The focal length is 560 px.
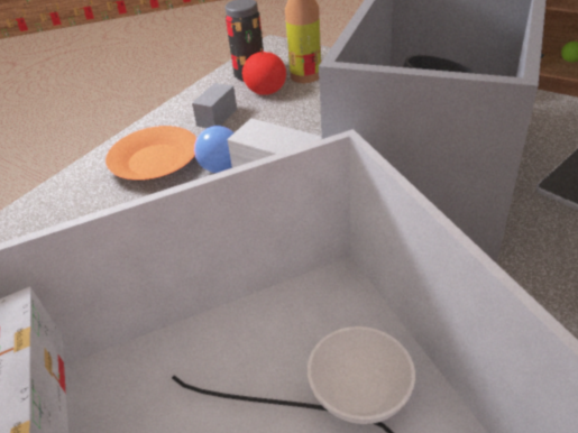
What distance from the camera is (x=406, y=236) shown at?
1.659 ft

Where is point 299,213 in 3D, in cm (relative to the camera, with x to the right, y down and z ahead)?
(1.0, -0.3, 58.1)

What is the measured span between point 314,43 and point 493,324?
2.130ft

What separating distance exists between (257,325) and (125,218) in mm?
187

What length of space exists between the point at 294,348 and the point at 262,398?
0.065m

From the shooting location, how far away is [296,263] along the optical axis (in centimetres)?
62.5

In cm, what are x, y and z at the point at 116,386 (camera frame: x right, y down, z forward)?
(-17.0, 16.7, 54.7)

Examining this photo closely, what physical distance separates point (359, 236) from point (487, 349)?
200 millimetres

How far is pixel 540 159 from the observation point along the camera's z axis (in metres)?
0.772

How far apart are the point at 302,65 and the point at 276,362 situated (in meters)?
0.577

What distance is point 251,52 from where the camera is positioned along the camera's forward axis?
3.162ft

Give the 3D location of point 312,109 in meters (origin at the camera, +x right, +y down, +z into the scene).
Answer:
(0.039, -0.177, 0.918)

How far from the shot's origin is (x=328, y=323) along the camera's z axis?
58.7 centimetres

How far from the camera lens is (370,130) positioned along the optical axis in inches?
22.97

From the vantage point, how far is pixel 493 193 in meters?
0.582

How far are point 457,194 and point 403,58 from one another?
310 millimetres

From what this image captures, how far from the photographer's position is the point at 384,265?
1.883 ft

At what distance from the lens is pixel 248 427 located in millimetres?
507
